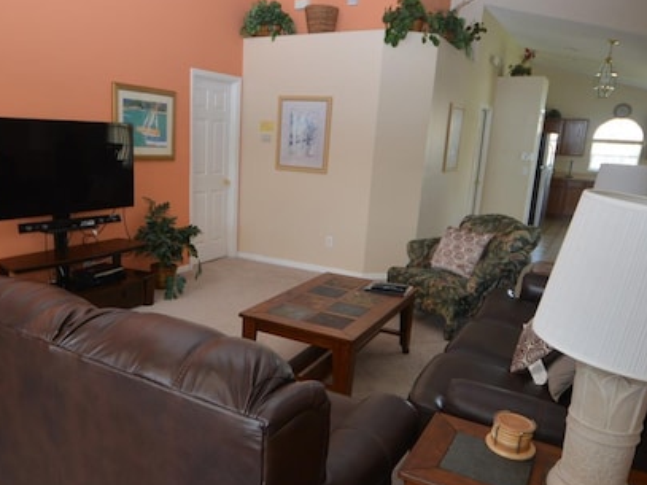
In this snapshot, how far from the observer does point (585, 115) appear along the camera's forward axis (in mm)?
11284

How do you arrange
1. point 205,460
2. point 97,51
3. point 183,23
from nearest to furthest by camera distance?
point 205,460, point 97,51, point 183,23

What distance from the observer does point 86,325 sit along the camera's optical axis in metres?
1.31

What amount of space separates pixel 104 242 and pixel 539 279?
128 inches

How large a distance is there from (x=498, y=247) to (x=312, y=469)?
3.26m

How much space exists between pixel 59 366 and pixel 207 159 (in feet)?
15.1

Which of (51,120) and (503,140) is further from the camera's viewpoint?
(503,140)

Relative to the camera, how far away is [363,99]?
5396 mm

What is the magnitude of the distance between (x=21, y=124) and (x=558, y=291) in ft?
11.5

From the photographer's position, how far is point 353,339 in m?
2.72

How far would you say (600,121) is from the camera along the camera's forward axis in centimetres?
1123

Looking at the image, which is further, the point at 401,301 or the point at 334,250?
the point at 334,250

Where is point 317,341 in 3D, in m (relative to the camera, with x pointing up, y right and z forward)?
(-0.51, -0.04, 2.78)

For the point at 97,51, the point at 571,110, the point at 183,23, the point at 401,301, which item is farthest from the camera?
the point at 571,110

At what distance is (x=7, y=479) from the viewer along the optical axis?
1525mm

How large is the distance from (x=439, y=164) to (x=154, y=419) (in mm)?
5308

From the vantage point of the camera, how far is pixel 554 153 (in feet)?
36.3

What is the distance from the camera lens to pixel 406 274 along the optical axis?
13.9 feet

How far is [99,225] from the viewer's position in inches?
165

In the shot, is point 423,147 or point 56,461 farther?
point 423,147

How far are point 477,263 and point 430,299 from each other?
0.48m

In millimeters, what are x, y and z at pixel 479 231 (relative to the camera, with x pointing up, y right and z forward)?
(82, 1198, 4352)

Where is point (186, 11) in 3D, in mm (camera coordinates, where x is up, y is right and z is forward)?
(2160, -1291, 5015)
